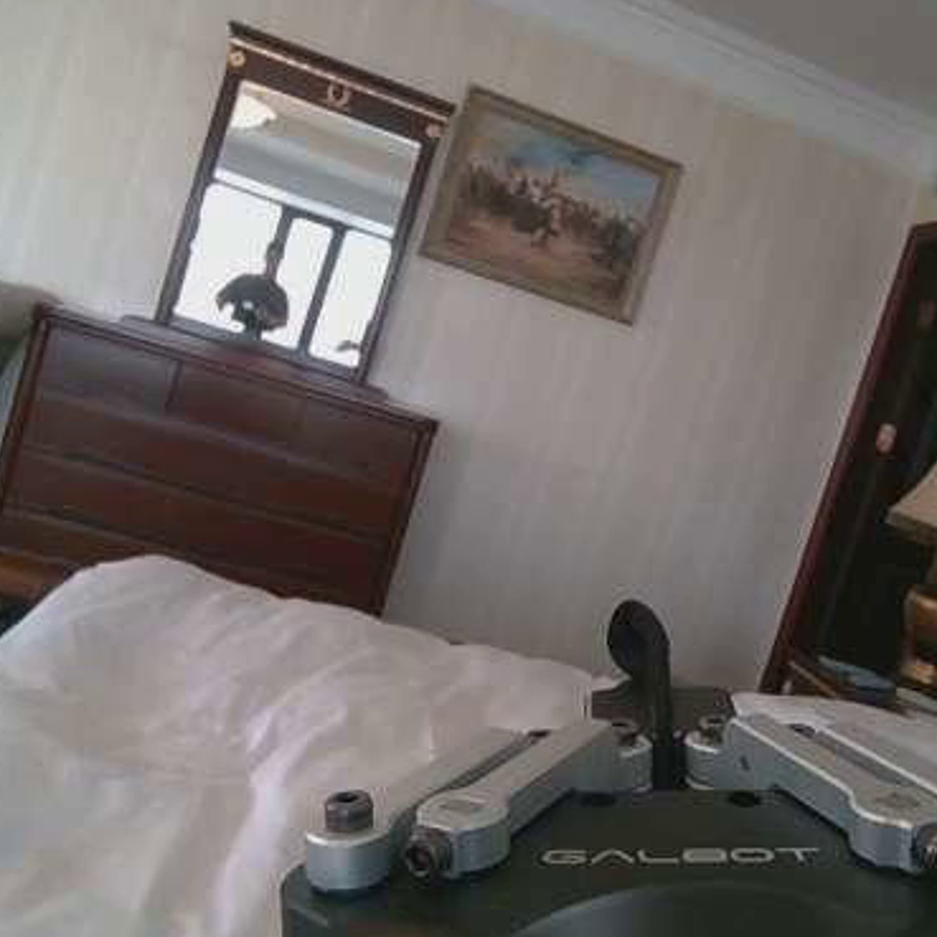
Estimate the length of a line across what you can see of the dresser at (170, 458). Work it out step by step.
Physical size: about 113.2 cm
Endpoints: (12, 417), (407, 519)
Apparent size = sqrt((407 - 12)^2 + (519 - 417)^2) = 408 px
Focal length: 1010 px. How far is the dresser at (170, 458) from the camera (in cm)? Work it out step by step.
Depth = focal length * physical size / apparent size = 1010 * 113.2 / 408 = 280.2 cm
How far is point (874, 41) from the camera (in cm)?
331.1
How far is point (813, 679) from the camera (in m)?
2.518
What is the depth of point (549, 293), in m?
3.579
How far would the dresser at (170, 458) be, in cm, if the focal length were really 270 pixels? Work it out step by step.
Depth = focal length * physical size / apparent size = 270 * 113.2 / 408 = 74.9 cm
